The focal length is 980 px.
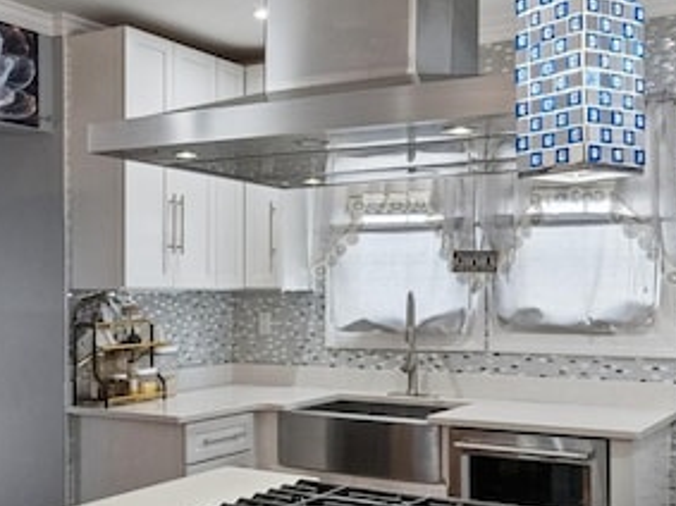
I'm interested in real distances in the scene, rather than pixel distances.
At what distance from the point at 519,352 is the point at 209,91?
5.88 feet

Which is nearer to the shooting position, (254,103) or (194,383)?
(254,103)

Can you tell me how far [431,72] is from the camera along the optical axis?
6.68ft

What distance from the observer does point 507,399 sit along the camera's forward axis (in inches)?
161

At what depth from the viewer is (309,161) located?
2.39 meters

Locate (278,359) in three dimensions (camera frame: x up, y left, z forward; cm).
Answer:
(-53, 30, 479)

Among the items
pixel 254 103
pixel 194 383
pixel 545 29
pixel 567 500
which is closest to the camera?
pixel 545 29

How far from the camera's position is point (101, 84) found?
4.00 metres

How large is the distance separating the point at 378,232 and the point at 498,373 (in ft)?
2.75

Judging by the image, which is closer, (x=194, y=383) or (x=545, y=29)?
(x=545, y=29)

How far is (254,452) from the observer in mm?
4075

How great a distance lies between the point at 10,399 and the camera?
4.13m

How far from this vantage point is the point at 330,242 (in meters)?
4.57

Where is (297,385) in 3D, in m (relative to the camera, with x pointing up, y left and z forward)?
(-0.64, 0.20, 4.69)

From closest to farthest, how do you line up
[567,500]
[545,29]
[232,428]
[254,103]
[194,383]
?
[545,29] < [254,103] < [567,500] < [232,428] < [194,383]

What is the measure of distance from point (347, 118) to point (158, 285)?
2.39 meters

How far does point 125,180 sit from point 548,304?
1.79 meters

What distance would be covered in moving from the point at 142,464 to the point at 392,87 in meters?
2.44

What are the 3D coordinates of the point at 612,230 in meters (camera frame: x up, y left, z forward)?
(0.09, -1.08, 3.85)

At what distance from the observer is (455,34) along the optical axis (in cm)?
211

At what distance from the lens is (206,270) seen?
171 inches

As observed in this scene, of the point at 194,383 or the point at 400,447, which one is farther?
the point at 194,383

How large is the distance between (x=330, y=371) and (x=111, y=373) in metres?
1.05
